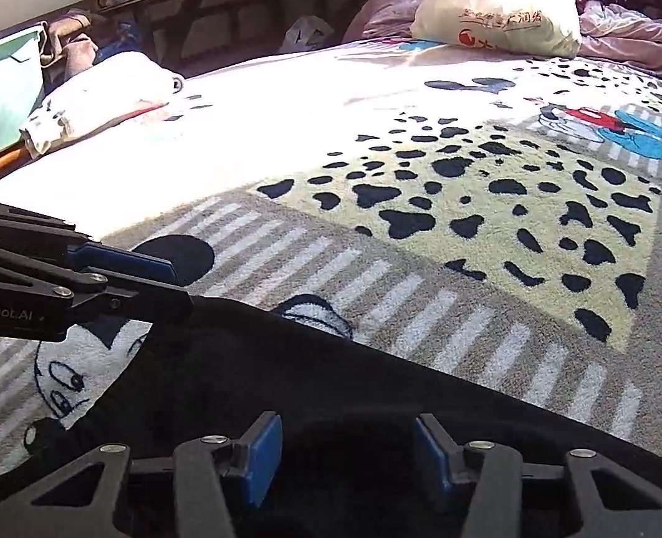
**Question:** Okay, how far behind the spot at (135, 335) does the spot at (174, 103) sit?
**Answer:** ~0.406 m

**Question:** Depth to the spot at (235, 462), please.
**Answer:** ~0.088 m

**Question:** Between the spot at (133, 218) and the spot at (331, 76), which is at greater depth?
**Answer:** the spot at (331, 76)

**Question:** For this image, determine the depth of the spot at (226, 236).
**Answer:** ~0.331 m

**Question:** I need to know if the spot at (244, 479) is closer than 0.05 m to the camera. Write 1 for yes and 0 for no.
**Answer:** 0

